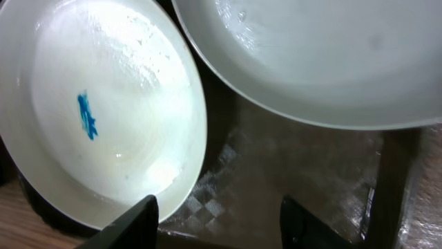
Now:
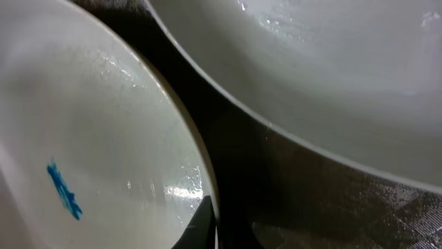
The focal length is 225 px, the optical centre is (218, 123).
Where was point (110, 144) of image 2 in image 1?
[149, 89]
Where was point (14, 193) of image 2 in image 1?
[52, 129]
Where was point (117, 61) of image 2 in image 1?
[168, 31]
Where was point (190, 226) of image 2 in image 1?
on the gripper
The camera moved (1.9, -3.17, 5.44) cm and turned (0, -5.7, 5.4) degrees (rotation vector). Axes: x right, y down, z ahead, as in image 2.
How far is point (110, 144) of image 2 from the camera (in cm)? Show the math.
Same point in image 1: (149, 89)
Lens distortion: small
Without the rotation = (149, 89) rotated by (0, 5.7, -5.4) degrees = (170, 95)
Parallax in x = 170 - 110 = 60 px
Pixels from centre = 170 - 218 = -48 px
Depth = (focal length × move right - pixels from centre × move ahead) / parallax = (225 × 1.9 - (-48) × 5.44) / 60 = (427.5 - (-261.12)) / 60 = 688.62 / 60 = 11.5 cm
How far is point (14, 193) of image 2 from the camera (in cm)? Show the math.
Same point in image 1: (52, 129)
Lens distortion: small
Without the rotation = (52, 129) rotated by (0, 5.7, -5.4) degrees = (85, 142)
Parallax in x = 85 - 14 = 71 px
Pixels from centre = 85 - 218 = -133 px
Depth = (focal length × move right - pixels from centre × move ahead) / parallax = (225 × 1.9 - (-133) × 5.44) / 71 = (427.5 - (-723.52)) / 71 = 1151.02 / 71 = 16.2 cm
